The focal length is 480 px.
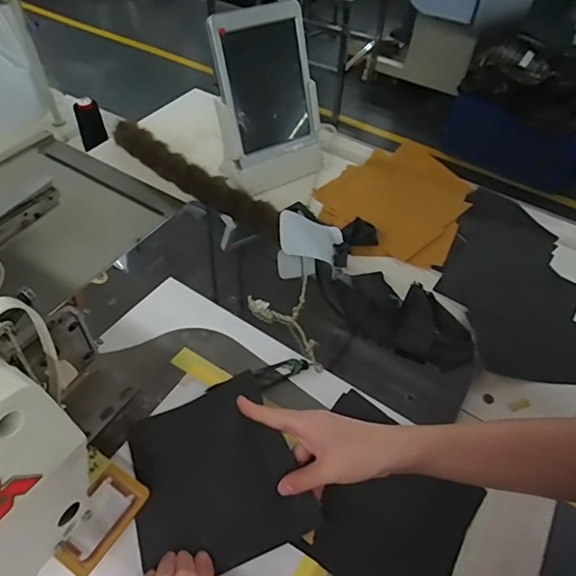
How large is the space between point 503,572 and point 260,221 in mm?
487

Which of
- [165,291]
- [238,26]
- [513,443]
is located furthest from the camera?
[238,26]

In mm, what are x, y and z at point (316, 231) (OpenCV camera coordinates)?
(41, -81, 678)

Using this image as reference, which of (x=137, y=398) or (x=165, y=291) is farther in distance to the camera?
(x=165, y=291)

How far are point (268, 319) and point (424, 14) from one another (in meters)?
2.465

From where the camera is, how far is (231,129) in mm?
690

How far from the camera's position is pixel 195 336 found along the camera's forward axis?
1.811 ft

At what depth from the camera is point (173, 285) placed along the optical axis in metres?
0.606

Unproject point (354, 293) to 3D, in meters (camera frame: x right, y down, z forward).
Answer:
(0.085, 0.007, 0.610)

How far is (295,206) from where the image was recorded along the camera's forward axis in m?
0.690

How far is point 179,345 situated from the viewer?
1.776 feet

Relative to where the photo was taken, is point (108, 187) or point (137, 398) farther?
point (108, 187)

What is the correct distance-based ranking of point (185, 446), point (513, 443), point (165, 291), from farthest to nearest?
1. point (165, 291)
2. point (185, 446)
3. point (513, 443)

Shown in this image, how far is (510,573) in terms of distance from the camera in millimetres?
429

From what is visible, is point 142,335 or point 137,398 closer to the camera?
point 137,398

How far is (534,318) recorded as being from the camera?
2.033 feet

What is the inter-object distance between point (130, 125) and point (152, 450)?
57.0 centimetres

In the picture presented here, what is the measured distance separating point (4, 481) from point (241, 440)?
236mm

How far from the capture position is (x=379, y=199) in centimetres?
75.0

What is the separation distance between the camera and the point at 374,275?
0.645 meters

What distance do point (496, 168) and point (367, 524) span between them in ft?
8.608

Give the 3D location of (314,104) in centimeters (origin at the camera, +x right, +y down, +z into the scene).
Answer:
(4.1, -28.8, 74.2)

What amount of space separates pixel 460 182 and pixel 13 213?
0.660 meters
